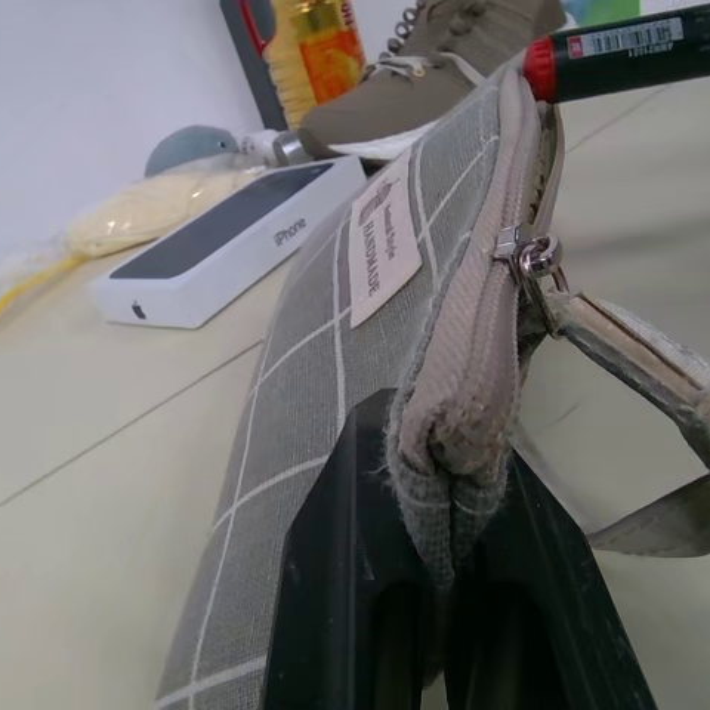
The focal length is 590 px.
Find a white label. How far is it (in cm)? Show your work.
Position in the image: (647, 37)
Edges: (568, 51), (683, 31)
Size in pixels = √((683 - 568)² + (51 - 31)²) = 117 px
Actual size ≈ 2.9 cm
Depth = focal length · actual size / size in pixels = 590 · 2.9 / 117 = 14.6 cm
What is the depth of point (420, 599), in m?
0.060
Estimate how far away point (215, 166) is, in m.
0.502
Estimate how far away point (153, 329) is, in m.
0.329
